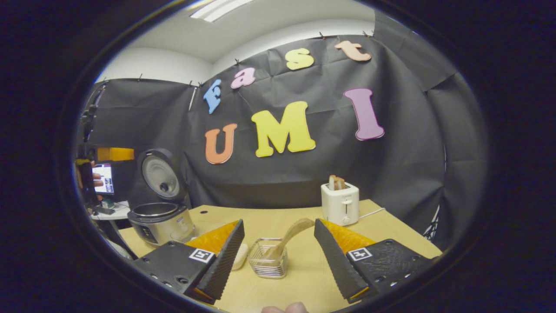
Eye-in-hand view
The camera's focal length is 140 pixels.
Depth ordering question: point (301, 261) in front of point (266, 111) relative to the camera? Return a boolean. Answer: true
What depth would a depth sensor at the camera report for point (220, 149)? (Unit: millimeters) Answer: 994 millimeters
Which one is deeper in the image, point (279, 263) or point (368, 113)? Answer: point (368, 113)
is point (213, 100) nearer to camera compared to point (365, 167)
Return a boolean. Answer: false
